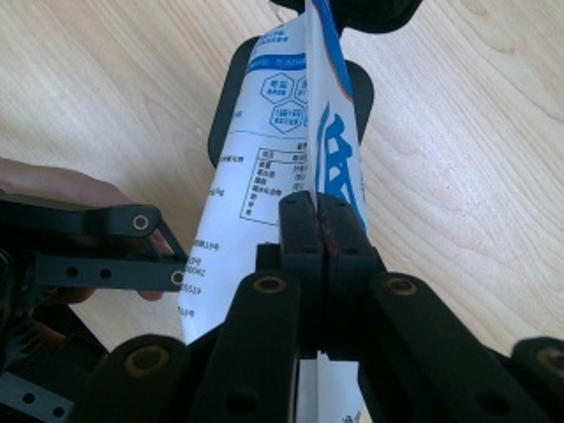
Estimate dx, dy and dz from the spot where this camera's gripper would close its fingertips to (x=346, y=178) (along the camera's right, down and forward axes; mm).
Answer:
(14, -18, 20)

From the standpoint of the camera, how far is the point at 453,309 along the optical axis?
0.927 feet

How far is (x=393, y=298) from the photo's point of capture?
0.227ft

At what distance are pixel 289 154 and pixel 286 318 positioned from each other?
0.245ft

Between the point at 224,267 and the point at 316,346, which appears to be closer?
the point at 316,346

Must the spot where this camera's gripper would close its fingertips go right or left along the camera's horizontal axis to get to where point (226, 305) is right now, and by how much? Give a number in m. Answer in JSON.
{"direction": "left", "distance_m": 0.026}

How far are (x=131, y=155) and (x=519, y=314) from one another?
12.04 inches

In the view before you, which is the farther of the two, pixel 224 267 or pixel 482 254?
pixel 482 254

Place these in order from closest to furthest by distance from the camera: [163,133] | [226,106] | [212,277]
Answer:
[212,277] → [226,106] → [163,133]

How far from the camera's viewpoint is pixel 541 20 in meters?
0.270

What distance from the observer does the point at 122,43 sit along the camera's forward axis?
264 millimetres

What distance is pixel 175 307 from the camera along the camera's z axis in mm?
276

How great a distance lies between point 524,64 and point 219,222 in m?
0.263

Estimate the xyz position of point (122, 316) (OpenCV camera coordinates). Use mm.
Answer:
(-115, 76, 276)

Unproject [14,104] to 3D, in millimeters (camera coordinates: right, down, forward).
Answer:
(-187, -75, 265)

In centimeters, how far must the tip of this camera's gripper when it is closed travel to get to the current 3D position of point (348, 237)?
2.9

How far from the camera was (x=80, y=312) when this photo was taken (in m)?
0.275

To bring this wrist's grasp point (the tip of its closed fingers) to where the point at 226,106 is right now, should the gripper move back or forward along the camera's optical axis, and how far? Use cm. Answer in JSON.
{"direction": "forward", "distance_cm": 7.5}

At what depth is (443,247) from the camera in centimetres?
27.9

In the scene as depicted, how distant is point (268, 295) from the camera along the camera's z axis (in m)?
0.069

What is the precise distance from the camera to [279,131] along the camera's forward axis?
0.437 feet

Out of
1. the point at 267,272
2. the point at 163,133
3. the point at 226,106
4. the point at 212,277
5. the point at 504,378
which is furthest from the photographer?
the point at 163,133

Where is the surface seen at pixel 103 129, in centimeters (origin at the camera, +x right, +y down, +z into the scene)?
(-12.6, -5.8, 26.7)

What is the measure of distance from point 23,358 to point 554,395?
0.489 ft

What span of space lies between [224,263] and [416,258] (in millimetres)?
192

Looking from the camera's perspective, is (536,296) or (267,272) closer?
(267,272)

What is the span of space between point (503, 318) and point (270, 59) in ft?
0.838
